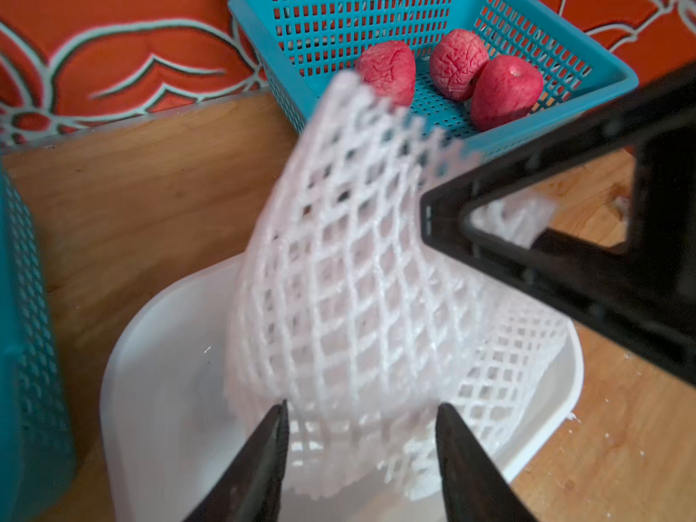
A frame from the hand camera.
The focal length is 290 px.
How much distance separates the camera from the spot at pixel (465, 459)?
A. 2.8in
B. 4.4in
A.
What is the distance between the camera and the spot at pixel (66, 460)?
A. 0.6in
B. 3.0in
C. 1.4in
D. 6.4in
D.
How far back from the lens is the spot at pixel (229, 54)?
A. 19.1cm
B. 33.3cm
B.
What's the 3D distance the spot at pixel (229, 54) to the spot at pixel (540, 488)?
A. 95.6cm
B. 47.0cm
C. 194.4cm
B.
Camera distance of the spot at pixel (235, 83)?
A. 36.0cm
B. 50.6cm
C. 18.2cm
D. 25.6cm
A.
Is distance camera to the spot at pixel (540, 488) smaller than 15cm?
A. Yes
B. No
B.
